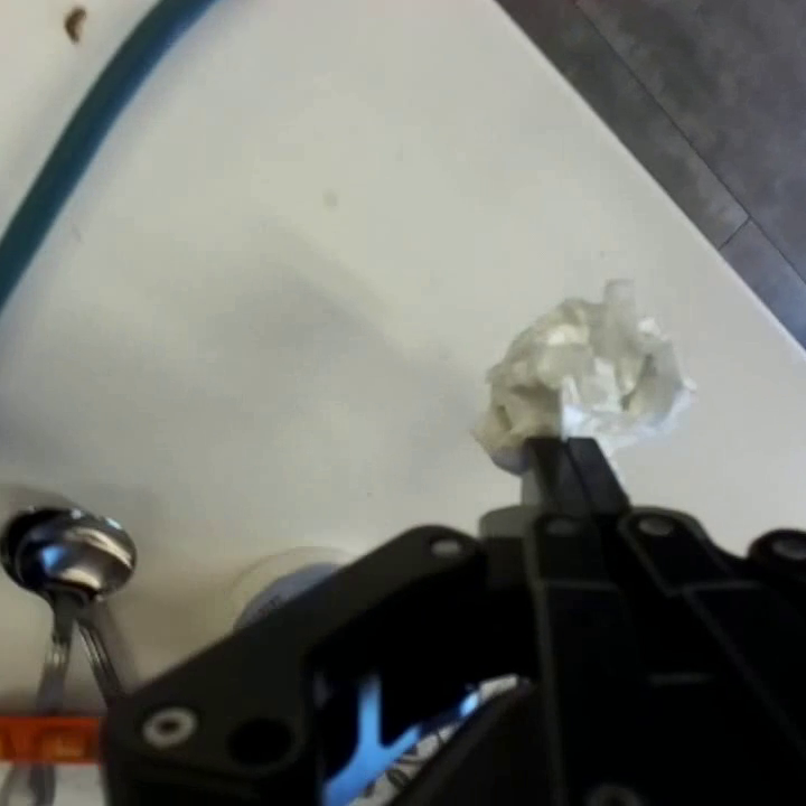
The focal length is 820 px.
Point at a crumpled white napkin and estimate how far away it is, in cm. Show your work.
Location: (594, 365)
Edge pixels: (476, 435), (666, 338)
Size in the image = sqrt((666 - 476)^2 + (435 - 338)^2) = 213 px
Real size ≈ 4.5 cm
Distance = focal length * real size / size in the image = 820 * 4.5 / 213 = 17.3 cm
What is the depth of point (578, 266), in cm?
27.0
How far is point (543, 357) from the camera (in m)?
0.170
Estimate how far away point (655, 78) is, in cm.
105.6
